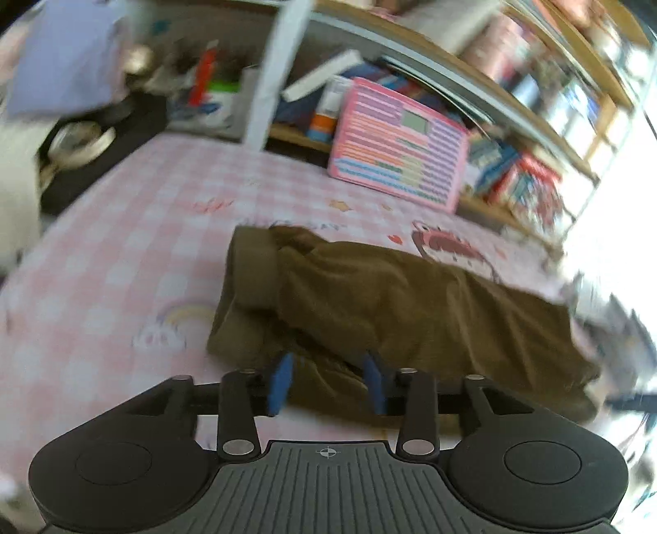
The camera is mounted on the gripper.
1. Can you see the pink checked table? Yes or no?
Yes.
